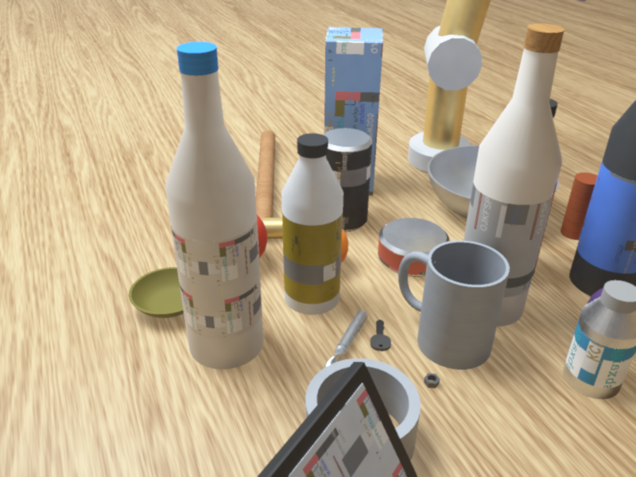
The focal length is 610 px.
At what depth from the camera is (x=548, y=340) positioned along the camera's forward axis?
0.630m

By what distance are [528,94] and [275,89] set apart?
79.5 centimetres

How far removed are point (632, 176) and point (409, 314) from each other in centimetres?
26.5

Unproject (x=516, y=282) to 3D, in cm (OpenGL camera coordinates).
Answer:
(20.2, -4.5, -61.7)

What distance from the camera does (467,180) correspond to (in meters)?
0.894

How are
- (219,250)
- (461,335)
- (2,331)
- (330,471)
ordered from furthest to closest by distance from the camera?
(2,331) > (461,335) > (219,250) > (330,471)

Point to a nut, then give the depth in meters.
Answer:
(432, 378), 0.581 meters

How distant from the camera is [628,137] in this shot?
1.959 feet

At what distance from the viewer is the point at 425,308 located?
0.588 m

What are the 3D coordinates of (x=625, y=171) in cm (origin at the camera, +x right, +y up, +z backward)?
(30.8, 6.7, -60.9)

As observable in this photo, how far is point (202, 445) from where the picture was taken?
518mm

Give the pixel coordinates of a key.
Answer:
(380, 338)

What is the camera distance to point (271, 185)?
864 millimetres

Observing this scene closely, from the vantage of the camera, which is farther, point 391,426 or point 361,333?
point 361,333

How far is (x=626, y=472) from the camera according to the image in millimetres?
499

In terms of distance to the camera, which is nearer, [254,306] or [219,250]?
[219,250]

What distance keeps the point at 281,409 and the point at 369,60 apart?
45.5 centimetres

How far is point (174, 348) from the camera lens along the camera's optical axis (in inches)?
24.25

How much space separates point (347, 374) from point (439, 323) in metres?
0.252
